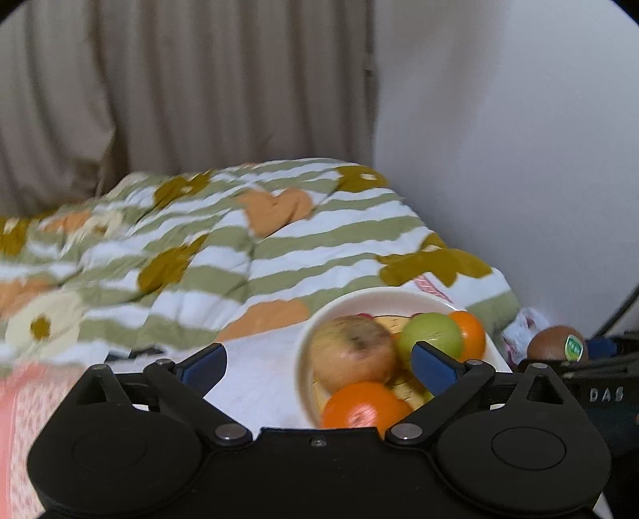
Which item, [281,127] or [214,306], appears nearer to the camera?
[214,306]

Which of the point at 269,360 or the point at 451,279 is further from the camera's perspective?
the point at 451,279

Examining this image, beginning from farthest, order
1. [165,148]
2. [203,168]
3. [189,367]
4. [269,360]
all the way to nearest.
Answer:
[203,168], [165,148], [269,360], [189,367]

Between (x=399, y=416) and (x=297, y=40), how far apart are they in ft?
4.277

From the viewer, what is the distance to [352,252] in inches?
27.46

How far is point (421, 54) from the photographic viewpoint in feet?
2.392

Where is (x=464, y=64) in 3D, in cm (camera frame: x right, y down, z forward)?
(40.3, -59.6, 59.6)

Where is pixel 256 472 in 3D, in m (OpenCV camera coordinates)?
(-0.012, 0.038, 0.049)

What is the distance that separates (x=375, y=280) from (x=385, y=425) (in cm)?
39.2

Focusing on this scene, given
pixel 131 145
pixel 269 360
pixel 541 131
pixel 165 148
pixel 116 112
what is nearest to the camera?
pixel 269 360

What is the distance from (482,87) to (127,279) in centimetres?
102.7

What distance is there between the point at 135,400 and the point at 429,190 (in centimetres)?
104.2

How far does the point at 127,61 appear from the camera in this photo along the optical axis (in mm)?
726

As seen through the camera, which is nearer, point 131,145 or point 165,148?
point 131,145

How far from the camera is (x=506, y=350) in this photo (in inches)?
23.30

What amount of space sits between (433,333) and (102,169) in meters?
1.278

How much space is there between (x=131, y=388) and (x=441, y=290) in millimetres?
361

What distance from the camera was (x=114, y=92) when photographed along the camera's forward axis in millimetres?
789

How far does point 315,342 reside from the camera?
24.1cm

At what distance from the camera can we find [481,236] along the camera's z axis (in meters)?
0.777

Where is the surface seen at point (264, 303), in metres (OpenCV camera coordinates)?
(-0.103, 0.047, 0.555)

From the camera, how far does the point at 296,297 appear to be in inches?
21.64

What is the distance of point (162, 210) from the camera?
2.851ft
